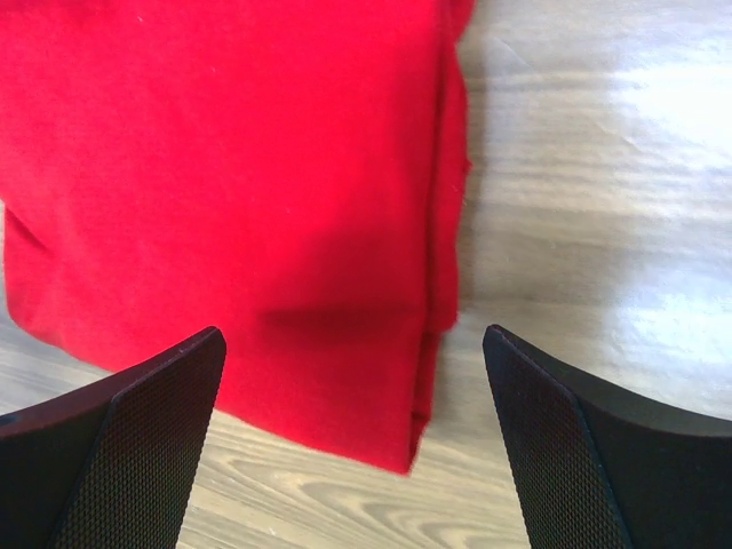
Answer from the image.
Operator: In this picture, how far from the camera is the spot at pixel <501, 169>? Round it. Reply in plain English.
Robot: The depth of the spot at pixel <501, 169> is 15 cm.
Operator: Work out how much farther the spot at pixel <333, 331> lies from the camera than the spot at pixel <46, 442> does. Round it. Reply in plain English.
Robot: Measured from the camera, the spot at pixel <333, 331> sits behind the spot at pixel <46, 442> by 9 cm.
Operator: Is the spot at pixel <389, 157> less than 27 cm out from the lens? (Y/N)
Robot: Y.
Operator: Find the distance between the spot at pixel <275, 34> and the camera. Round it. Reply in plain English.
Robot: Relative to the camera, the spot at pixel <275, 34> sits at a depth of 14 cm.
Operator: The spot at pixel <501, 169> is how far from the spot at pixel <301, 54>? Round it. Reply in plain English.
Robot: The distance separating the spot at pixel <301, 54> and the spot at pixel <501, 169> is roughly 7 cm.
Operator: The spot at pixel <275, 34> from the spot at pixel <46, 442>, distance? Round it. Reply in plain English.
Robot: From the spot at pixel <275, 34> to the spot at pixel <46, 442> it is 12 cm.
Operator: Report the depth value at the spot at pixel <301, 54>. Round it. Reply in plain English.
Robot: The depth of the spot at pixel <301, 54> is 14 cm.
